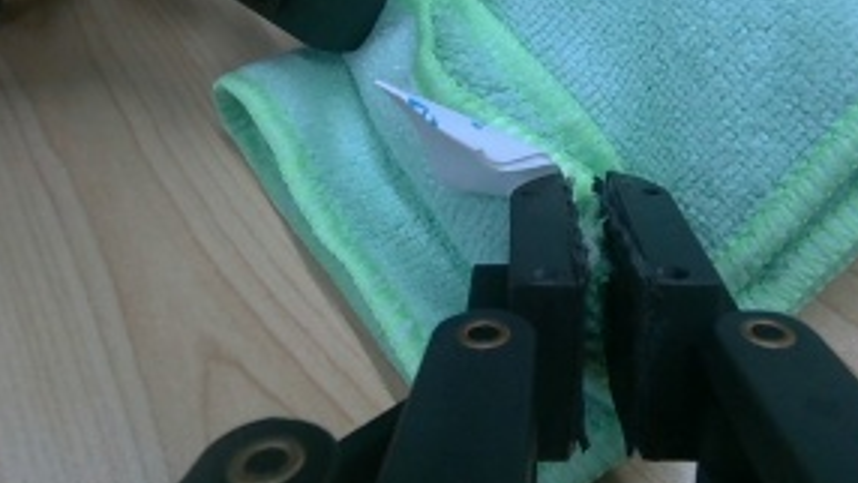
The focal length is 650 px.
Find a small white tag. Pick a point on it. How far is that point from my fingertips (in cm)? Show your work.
Where the fingertips would meet: at (581, 229), depth ≈ 11.2 cm
Small white tag: at (484, 163), depth ≈ 9.9 cm
Forward = object depth - fingertip depth = 9.9 - 11.2 = -1.3 cm
Right of the fingertips ≈ -1.6 cm
Down from the fingertips ≈ -1.1 cm
Straight-line distance = √(forward² + right² + down²) = √((-1.3)² + (-1.6)² + (-1.1)²) = 2.3 cm
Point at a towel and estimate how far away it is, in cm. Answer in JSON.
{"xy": [709, 55], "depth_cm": 9.9}
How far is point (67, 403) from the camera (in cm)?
12.3
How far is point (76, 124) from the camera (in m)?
0.171
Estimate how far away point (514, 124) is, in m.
0.107
